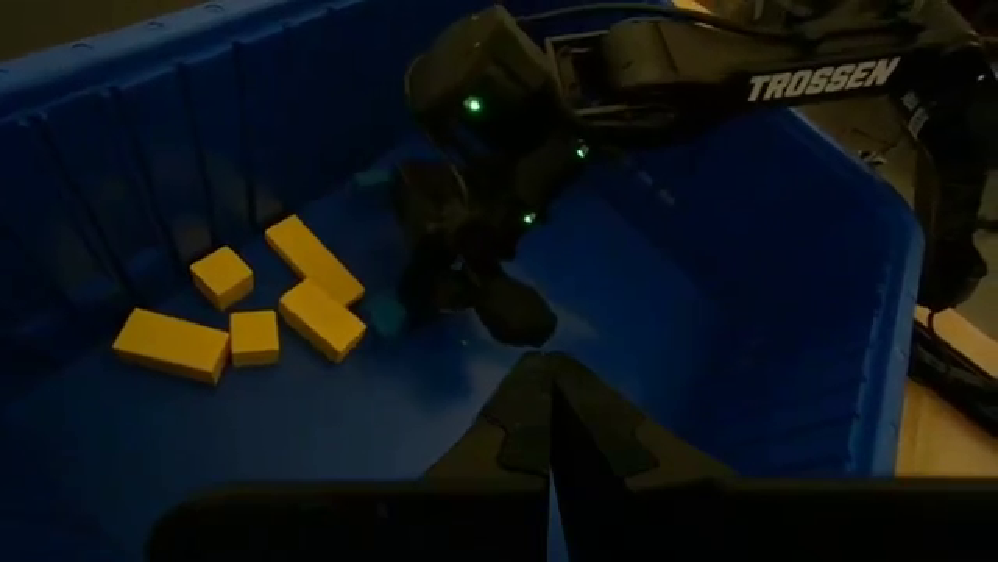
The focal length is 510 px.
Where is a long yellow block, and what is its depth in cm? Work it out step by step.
Location: (292, 241)
Endpoints: (277, 224), (352, 304)
Size in the image = sqrt((352 - 277)^2 + (304 - 224)^2) = 110 px
Real size: about 8.8 cm
Distance = focal length * real size / size in the image = 510 * 8.8 / 110 = 40.8 cm
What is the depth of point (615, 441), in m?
0.066
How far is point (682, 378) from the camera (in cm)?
46.6
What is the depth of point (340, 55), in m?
0.329
